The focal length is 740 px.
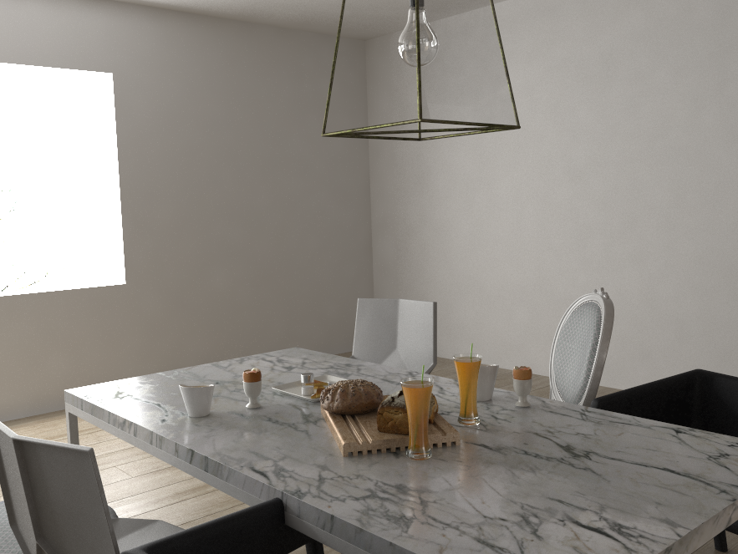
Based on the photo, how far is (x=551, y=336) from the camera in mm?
4628

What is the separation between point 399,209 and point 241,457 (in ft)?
13.4

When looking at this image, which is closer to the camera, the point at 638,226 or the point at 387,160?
the point at 638,226

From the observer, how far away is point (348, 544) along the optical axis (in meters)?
1.26

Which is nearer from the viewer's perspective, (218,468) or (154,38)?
(218,468)

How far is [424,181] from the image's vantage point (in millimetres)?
5336

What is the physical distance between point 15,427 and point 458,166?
10.3 feet

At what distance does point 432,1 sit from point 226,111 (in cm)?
367

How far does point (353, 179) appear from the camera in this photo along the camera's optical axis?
18.6 ft

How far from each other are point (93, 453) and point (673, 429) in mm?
1239

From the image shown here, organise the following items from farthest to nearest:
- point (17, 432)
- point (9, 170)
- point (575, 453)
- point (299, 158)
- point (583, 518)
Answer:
point (299, 158), point (9, 170), point (17, 432), point (575, 453), point (583, 518)

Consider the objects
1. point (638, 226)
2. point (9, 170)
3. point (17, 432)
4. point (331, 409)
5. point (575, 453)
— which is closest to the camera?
point (575, 453)

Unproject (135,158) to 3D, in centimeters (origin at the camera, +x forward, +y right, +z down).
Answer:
(452, -142, -72)

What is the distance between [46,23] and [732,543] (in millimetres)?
4128

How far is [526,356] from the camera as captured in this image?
478cm

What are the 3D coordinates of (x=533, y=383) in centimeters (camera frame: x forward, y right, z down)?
(450, 100, 65)

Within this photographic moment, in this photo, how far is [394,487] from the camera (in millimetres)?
1399

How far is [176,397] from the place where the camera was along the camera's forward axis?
2.14 meters

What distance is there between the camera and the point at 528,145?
463 cm

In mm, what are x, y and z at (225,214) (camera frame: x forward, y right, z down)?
(4946, -958, -418)

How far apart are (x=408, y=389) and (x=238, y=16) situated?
13.0ft

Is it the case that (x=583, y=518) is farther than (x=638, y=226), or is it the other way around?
(x=638, y=226)

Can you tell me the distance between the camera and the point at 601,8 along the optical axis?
417cm
